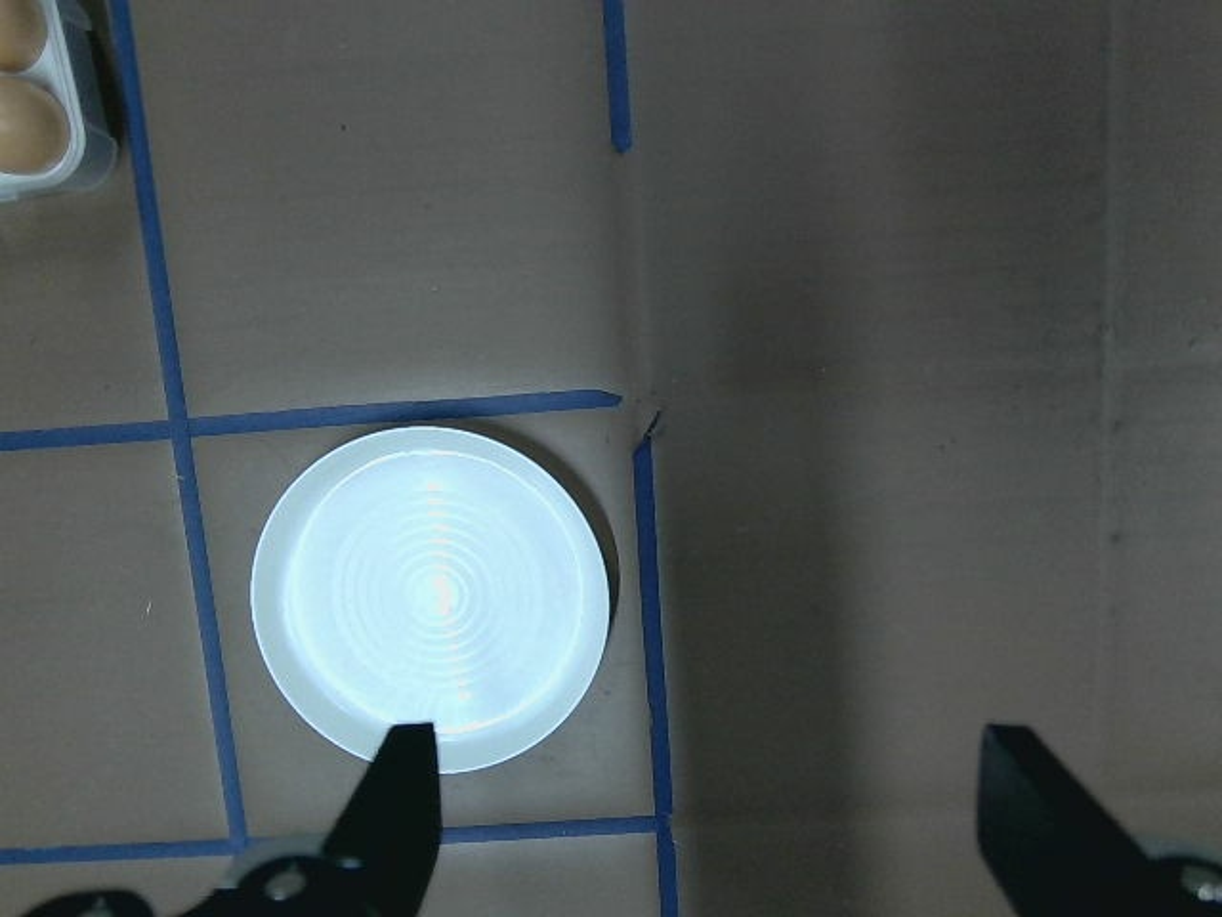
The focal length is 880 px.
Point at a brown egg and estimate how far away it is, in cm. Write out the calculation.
Position in the image: (35, 128)
Edge pixels: (35, 86), (35, 172)
Span in pixels = 172 − 86 = 86 px
True span ≈ 3.7 cm
Distance from the camera = focal length × true span / span in pixels = 880 × 3.7 / 86 = 37.9 cm
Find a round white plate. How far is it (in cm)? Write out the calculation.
Position in the image: (430, 574)
Edge pixels: (255, 565), (606, 629)
Span in pixels = √((606 − 255)² + (629 − 565)²) = 357 px
True span ≈ 18.2 cm
Distance from the camera = focal length × true span / span in pixels = 880 × 18.2 / 357 = 44.9 cm
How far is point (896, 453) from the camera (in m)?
0.447
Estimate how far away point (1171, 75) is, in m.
0.414
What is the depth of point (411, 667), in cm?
46.5
